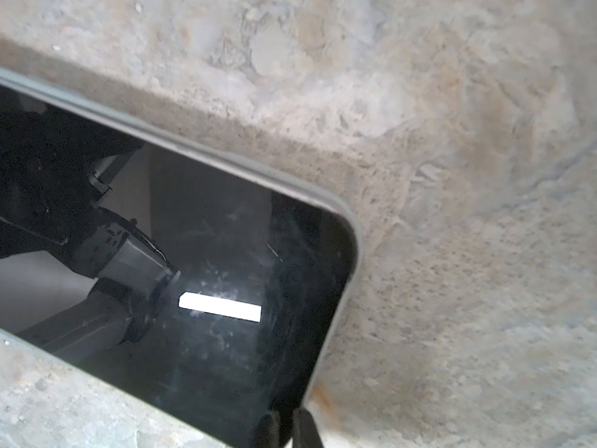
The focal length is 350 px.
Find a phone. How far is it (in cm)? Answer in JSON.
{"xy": [154, 257], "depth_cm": 10.4}
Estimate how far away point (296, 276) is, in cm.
9.7
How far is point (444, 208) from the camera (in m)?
0.093
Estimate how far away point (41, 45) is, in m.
0.104
